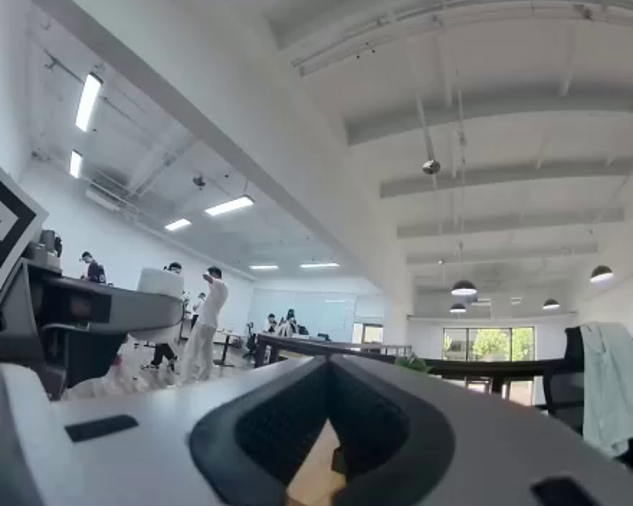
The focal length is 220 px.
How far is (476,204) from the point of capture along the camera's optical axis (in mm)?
3496

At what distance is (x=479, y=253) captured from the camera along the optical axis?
4.57 meters

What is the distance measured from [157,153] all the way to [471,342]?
851.5 centimetres

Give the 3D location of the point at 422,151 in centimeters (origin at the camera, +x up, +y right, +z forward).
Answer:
(151.2, 155.7, 284.3)

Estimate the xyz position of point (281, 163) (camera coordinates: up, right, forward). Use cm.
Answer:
(76.1, -30.2, 175.3)

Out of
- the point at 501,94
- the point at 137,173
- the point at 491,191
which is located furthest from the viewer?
the point at 137,173

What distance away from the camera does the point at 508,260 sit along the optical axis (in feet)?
13.81

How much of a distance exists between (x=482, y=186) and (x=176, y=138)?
202.45 inches

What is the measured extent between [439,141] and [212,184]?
13.620ft

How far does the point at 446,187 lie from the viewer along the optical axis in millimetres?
3213

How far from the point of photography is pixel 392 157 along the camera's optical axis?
10.081 feet

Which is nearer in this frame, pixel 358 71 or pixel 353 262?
pixel 358 71

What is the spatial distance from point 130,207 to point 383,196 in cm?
625.4

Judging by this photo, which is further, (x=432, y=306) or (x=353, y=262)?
(x=432, y=306)

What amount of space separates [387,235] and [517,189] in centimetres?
259.4

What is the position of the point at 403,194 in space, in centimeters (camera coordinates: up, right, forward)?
(103.8, 153.8, 360.8)

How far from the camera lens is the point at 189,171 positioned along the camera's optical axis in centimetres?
377.2

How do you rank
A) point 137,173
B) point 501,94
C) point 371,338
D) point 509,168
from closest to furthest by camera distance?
point 501,94
point 509,168
point 137,173
point 371,338

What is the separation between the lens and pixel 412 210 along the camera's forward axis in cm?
412.5

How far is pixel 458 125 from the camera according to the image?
219.2 cm

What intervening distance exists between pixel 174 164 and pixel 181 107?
10.361 ft

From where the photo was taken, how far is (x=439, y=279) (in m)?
5.86

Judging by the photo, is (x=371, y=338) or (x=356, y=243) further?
(x=371, y=338)
